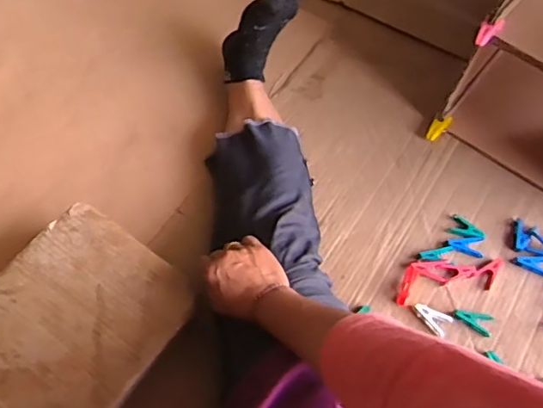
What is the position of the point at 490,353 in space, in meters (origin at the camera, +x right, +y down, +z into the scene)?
(0.288, 0.196, 0.741)

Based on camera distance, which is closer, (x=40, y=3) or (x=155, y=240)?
(x=155, y=240)

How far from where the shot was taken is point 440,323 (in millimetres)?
748

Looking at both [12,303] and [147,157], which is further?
[147,157]

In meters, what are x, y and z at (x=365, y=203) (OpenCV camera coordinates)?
(0.142, -0.001, 0.841)

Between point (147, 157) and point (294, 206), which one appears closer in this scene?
point (294, 206)

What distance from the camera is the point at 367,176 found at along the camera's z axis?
2.839ft

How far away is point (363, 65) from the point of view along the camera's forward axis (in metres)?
0.963

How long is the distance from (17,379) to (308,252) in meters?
0.359

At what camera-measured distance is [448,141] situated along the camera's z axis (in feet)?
2.909

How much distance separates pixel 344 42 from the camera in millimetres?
990

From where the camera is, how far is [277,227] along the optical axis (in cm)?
67.9

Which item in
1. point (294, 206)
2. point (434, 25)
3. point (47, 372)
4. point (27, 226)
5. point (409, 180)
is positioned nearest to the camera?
point (47, 372)

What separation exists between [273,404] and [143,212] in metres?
0.367

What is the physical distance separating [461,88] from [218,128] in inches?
14.57

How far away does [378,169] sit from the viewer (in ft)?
2.863

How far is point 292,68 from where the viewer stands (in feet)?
3.049

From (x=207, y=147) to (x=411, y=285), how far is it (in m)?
0.364

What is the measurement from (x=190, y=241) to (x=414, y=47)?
1.743 feet

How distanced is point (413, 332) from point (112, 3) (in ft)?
2.663

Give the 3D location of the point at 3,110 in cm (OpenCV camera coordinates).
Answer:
(-42.3, -14.7, 84.5)

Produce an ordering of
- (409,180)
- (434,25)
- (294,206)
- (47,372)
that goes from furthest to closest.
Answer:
(434,25)
(409,180)
(294,206)
(47,372)

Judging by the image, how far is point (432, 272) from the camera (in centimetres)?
78.5
